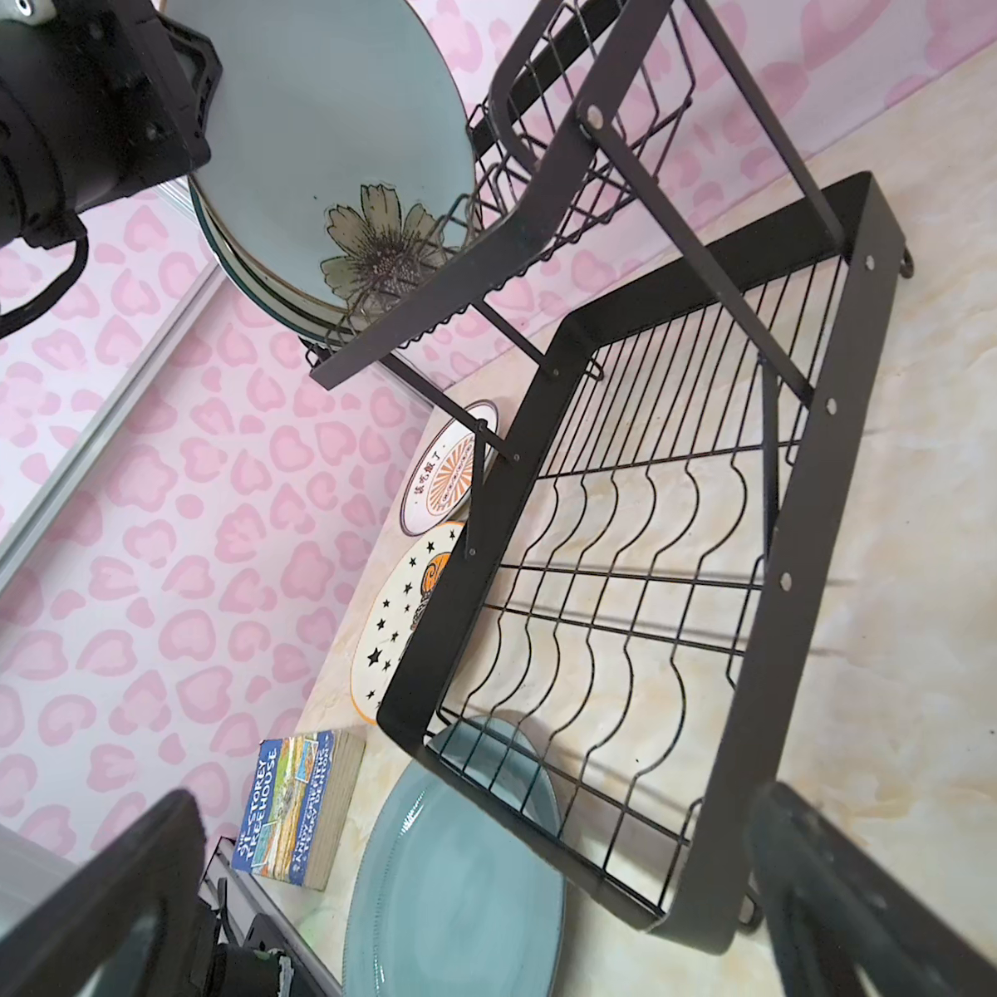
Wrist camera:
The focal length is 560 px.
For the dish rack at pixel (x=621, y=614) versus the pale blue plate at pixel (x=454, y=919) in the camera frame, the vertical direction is up.
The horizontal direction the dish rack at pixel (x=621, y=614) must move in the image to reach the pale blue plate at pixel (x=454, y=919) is left.
